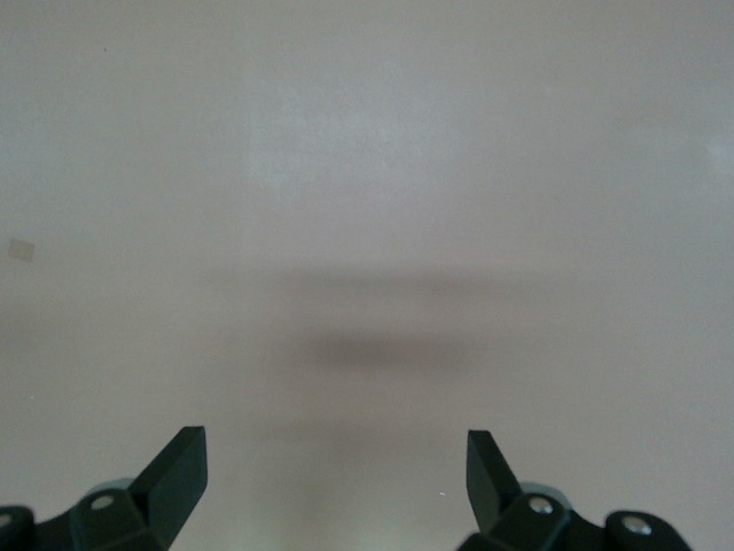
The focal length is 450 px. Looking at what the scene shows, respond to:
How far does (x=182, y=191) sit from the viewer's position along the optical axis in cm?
53.2

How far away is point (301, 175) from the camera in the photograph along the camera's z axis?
52.8 cm

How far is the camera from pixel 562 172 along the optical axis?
527 millimetres

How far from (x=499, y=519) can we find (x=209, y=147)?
519mm

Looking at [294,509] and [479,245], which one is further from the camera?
[294,509]

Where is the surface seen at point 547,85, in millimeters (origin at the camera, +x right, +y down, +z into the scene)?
(206, -222, 510)

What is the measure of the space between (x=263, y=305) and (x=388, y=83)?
1.002 feet

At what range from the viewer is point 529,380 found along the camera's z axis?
569 millimetres

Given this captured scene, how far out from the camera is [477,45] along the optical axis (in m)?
0.50

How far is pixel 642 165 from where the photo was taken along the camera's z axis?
20.65 inches

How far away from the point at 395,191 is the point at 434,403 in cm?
27.5

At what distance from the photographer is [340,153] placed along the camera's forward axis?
524mm

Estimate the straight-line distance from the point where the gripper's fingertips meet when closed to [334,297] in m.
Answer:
0.39

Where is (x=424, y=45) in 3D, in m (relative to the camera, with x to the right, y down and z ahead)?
(0.063, -0.265, 0.504)

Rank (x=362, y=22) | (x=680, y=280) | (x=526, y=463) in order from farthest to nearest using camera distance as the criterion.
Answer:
1. (x=526, y=463)
2. (x=680, y=280)
3. (x=362, y=22)

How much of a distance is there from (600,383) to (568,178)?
266mm

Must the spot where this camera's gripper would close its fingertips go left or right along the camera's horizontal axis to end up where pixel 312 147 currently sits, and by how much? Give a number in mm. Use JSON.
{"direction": "left", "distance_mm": 57}

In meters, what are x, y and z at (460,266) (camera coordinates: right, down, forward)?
(0.111, -0.013, 0.546)

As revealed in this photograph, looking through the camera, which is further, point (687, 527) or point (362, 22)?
point (687, 527)

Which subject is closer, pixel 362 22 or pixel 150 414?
pixel 362 22

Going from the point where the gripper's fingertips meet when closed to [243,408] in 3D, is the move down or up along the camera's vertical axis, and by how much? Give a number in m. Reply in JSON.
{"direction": "down", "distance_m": 0.111}

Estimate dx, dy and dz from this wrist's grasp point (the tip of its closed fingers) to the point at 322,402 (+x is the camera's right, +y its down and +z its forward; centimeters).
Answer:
(-5.0, 10.2, 41.1)

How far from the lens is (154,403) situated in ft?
1.89

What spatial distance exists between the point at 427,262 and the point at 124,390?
425 millimetres

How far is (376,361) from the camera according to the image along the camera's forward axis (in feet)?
1.86

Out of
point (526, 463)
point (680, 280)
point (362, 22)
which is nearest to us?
point (362, 22)

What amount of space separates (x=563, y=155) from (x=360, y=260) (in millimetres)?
272
